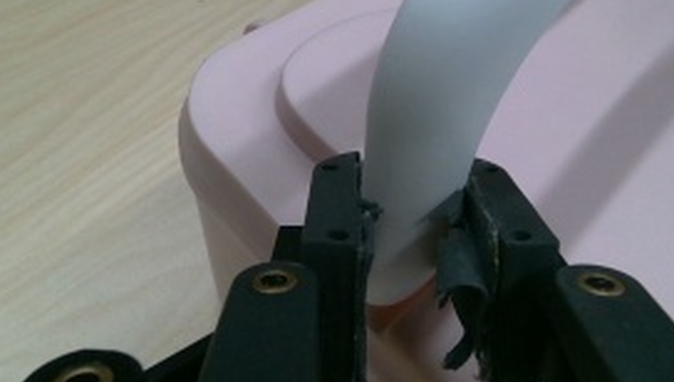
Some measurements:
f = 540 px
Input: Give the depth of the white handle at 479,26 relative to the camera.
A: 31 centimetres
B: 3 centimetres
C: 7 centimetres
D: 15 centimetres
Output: C
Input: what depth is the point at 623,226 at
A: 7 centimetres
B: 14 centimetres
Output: B
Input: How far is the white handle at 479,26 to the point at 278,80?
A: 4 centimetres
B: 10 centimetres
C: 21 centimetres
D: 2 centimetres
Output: B
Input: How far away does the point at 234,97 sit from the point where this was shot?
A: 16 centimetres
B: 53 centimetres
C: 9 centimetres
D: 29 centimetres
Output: A
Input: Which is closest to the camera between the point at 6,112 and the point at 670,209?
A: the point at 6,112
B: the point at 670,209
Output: B
